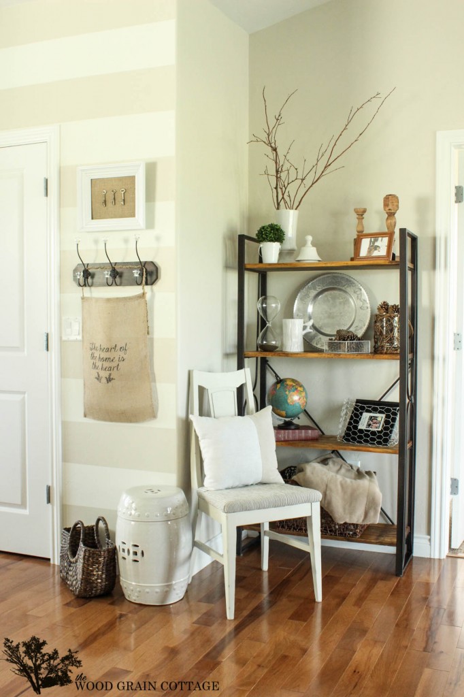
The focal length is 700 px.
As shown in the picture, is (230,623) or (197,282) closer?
(230,623)

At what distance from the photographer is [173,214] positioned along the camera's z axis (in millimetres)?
3045

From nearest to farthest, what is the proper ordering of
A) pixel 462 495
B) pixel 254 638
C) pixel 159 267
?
1. pixel 254 638
2. pixel 159 267
3. pixel 462 495

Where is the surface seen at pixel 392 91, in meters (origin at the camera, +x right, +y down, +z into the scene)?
(0.81, -1.29, 3.50)

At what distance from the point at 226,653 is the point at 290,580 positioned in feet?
2.55

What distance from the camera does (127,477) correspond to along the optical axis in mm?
3172

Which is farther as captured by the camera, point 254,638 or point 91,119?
point 91,119

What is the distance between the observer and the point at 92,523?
328 centimetres

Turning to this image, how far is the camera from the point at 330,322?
3625 mm

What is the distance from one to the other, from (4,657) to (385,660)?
131 centimetres

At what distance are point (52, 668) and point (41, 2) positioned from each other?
9.38 feet

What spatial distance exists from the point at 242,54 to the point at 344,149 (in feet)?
2.53

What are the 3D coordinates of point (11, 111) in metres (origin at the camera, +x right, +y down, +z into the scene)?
(-1.06, -1.14, 3.37)

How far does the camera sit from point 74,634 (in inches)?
101

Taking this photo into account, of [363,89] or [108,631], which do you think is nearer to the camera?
[108,631]

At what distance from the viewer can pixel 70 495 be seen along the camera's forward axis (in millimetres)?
3311

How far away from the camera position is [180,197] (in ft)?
10.1

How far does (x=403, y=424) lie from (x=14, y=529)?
1.96m

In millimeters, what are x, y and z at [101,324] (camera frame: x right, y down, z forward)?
(-595, -110, 3172)

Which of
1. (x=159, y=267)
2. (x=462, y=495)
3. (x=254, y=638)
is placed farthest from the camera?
(x=462, y=495)

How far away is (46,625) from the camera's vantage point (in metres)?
2.64

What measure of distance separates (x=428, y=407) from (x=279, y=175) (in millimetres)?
1423

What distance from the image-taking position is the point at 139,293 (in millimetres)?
3107
